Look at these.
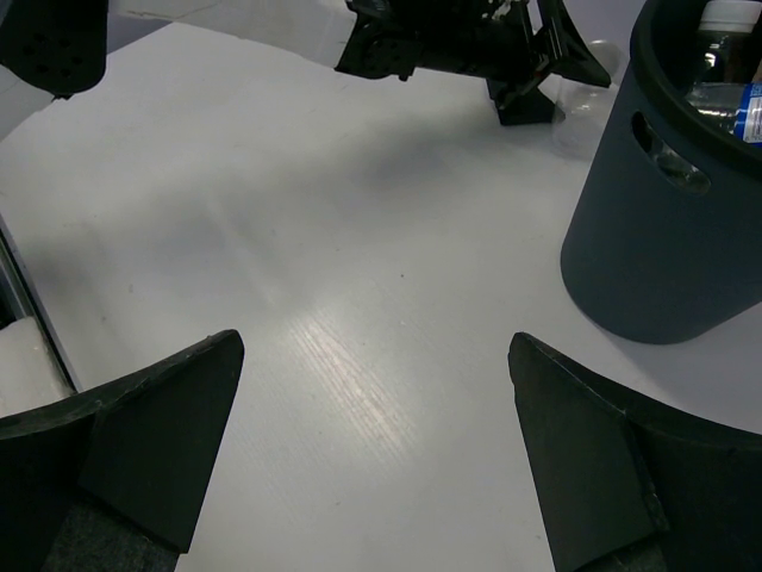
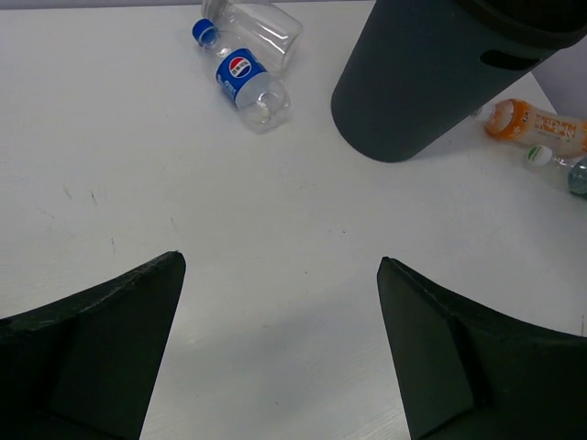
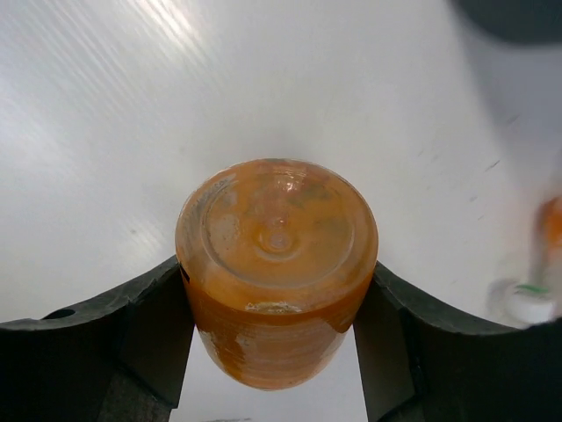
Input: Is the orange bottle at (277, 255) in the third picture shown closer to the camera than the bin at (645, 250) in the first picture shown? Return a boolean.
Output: true
